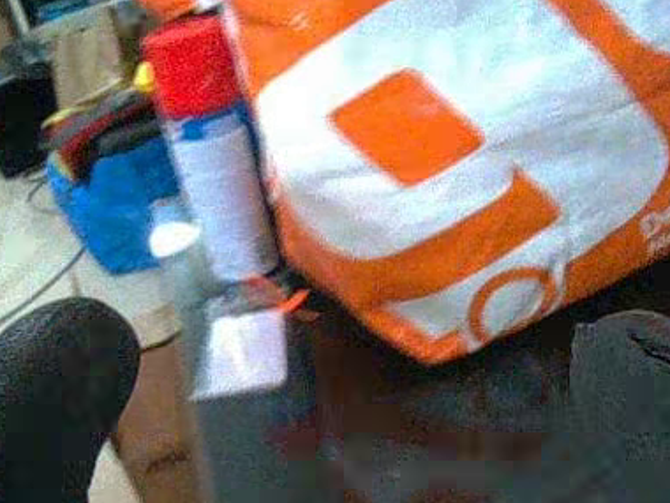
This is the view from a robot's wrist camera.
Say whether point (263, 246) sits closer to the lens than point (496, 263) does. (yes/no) no
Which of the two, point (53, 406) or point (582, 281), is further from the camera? point (582, 281)
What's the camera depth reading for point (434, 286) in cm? around 40.9 cm
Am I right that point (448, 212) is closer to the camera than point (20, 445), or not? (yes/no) no
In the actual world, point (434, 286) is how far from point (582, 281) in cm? around 9.2 cm
